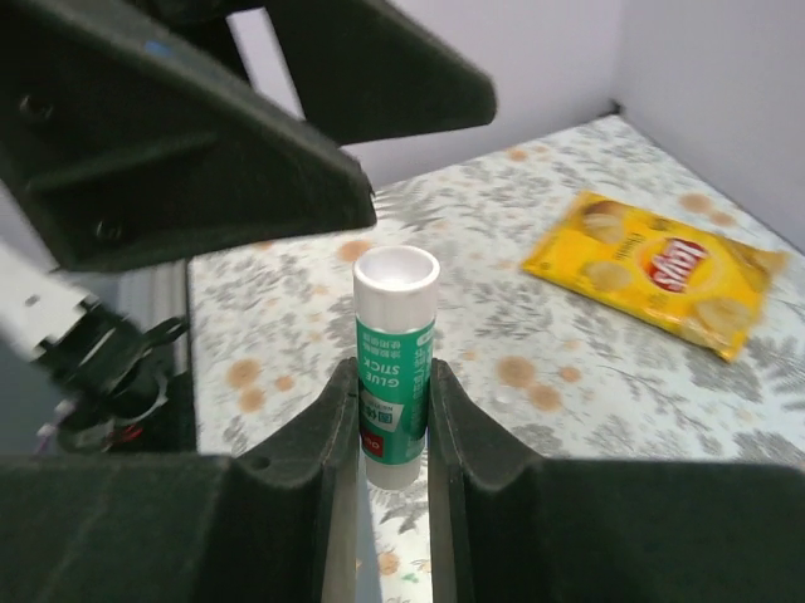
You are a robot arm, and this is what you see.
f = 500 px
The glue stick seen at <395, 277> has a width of 2cm.
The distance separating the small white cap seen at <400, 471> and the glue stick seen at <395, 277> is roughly 6cm.
